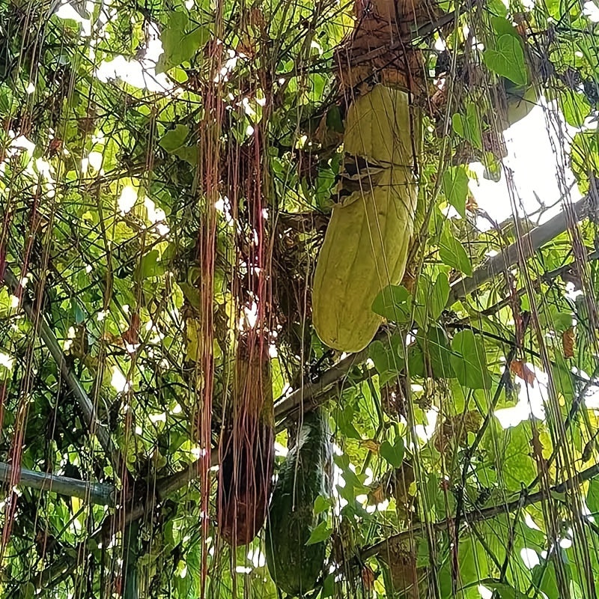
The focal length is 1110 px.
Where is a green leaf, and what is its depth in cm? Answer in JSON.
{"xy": [180, 40], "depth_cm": 150.4}
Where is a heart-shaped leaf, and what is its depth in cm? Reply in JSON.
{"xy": [508, 59], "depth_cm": 132.9}
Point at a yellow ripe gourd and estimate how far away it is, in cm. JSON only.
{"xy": [368, 219], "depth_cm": 148.0}
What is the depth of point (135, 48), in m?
1.902
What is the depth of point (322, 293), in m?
1.483
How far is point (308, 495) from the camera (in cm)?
163.2
